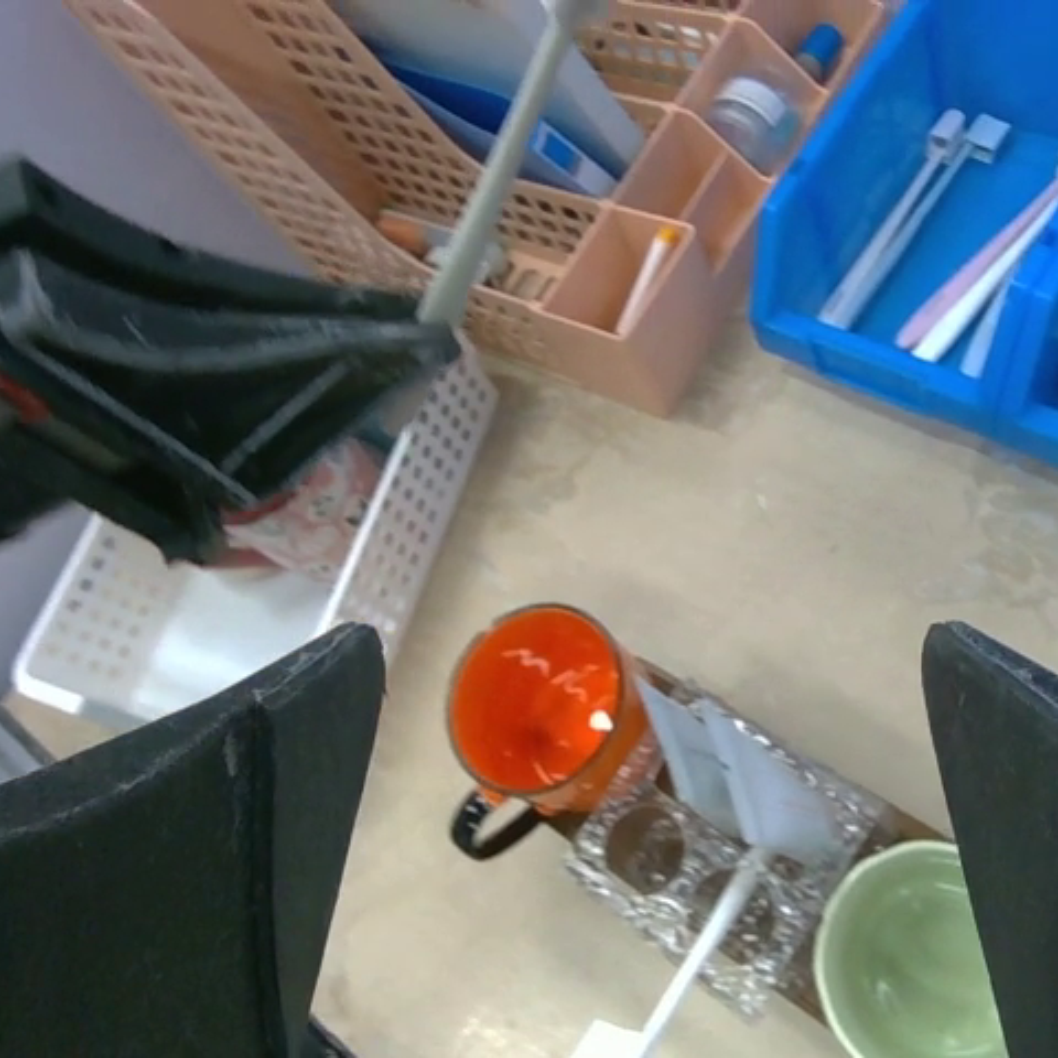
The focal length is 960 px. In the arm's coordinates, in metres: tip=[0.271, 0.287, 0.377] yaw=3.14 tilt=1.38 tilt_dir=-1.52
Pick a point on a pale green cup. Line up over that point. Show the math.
Pale green cup: at (900, 964)
Spot straight below the gripper: (856, 871)
Gap right in the image ≈ 0.006 m
Gap up in the image ≈ -0.028 m
Image right, in the arm's axes = (cos(yaw), sin(yaw)) = (cos(3.14), sin(3.14)) = (-1.000, 0.002)
Image up, in the arm's axes = (-sin(yaw), cos(yaw)) = (-0.002, -1.000)
Move = gap right * image right + gap up * image up = 0.006 * (-1.000, 0.002) + (-0.028) * (-0.002, -1.000) = (-0.006, 0.028) m
Goal = tip + move = (0.271, 0.287) + (-0.006, 0.028) = (0.265, 0.315) m
Distance to move = sqrt((-0.006)^2 + 0.028^2) = 0.029 m
Lined up before moving (within 0.02 m)? 0.029 >= 0.02, so no
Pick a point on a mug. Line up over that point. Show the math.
Mug: at (549, 721)
Spot straight below the gripper: (856, 871)
Gap right in the image ≈ -0.163 m
Gap up in the image ≈ 0.095 m
Image right, in the arm's axes = (cos(yaw), sin(yaw)) = (cos(3.14), sin(3.14)) = (-1.000, 0.002)
Image up, in the arm's axes = (-sin(yaw), cos(yaw)) = (-0.002, -1.000)
Move = gap right * image right + gap up * image up = -0.163 * (-1.000, 0.002) + 0.095 * (-0.002, -1.000) = (0.163, -0.095) m
Goal = tip + move = (0.271, 0.287) + (0.163, -0.095) = (0.434, 0.192) m
Distance to move = sqrt(0.163^2 + (-0.095)^2) = 0.189 m
Lined up before moving (within 0.02 m)? 0.189 >= 0.02, so no
